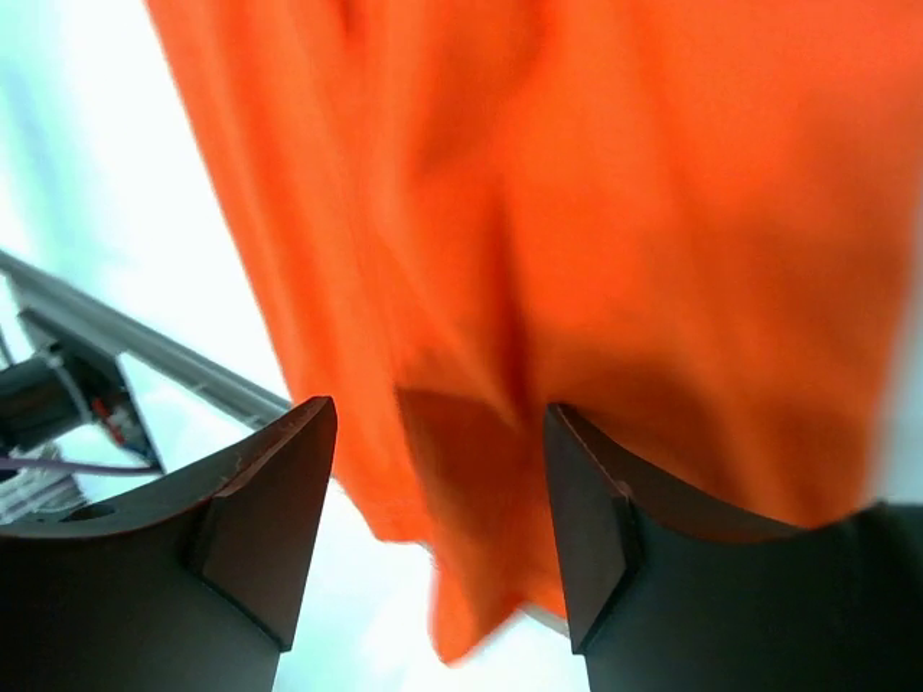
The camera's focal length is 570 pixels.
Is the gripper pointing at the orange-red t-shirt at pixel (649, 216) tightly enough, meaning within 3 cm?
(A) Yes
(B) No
(B)
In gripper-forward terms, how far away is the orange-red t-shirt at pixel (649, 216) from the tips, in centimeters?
0.9 cm
